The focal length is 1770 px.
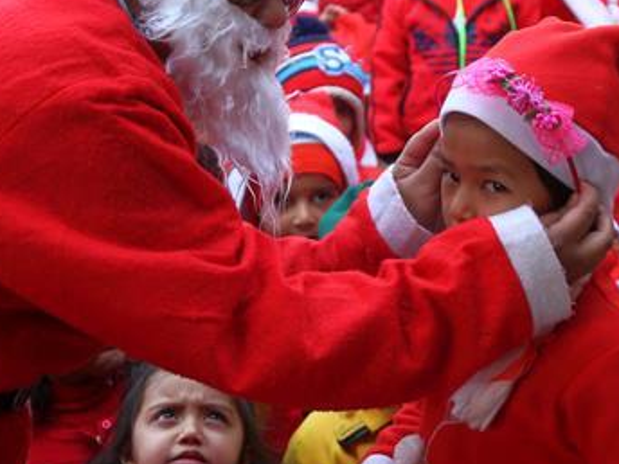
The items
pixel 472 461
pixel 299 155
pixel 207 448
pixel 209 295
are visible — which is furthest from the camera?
pixel 299 155

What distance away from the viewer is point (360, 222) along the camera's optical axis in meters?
2.90

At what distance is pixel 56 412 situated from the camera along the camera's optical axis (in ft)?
13.7

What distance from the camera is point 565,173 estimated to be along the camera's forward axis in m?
2.70

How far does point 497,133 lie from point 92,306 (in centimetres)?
77

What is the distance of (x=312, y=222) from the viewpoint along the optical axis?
4.84m

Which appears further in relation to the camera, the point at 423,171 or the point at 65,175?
the point at 423,171

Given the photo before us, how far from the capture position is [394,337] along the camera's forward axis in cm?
231

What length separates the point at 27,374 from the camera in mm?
2449

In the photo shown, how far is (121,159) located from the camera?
7.44 ft

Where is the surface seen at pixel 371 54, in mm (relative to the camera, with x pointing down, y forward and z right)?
(-681, 6793, 238)

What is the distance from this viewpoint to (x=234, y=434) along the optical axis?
12.0 feet

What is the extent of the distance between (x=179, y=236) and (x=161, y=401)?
1433 millimetres

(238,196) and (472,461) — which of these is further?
(238,196)

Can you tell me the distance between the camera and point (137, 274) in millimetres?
2230

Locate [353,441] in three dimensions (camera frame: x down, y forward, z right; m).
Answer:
(0.44, 3.77, 0.09)

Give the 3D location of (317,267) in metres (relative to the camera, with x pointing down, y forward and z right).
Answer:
(0.06, 2.93, 0.01)

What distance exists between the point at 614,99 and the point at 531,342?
40cm

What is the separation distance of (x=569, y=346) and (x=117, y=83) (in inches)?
34.3

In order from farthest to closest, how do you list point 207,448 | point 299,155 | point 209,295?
point 299,155 > point 207,448 > point 209,295

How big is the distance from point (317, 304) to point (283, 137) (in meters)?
0.52

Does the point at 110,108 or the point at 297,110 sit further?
the point at 297,110

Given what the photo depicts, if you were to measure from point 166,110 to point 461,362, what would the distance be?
1.71 feet
